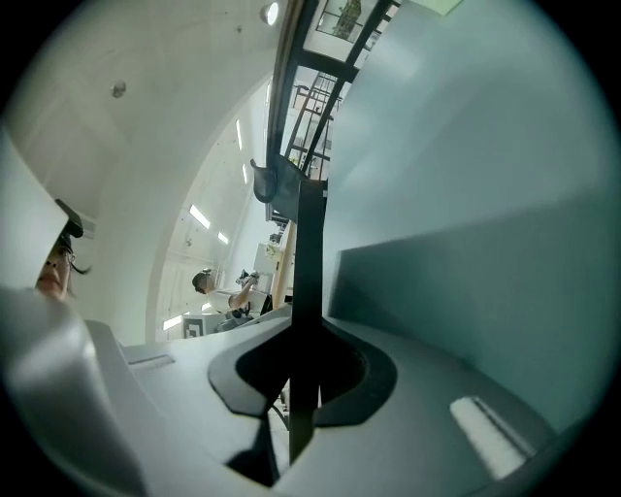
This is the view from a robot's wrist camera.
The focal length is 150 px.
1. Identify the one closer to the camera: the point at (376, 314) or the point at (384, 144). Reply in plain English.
The point at (376, 314) is closer.
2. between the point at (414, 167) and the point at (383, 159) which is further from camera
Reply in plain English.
Farther: the point at (383, 159)
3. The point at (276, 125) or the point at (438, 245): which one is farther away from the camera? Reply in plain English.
The point at (276, 125), by depth.
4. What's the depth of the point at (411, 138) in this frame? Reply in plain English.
Roughly 94 mm from the viewpoint.
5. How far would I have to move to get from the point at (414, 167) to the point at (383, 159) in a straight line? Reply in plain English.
Approximately 54 mm.
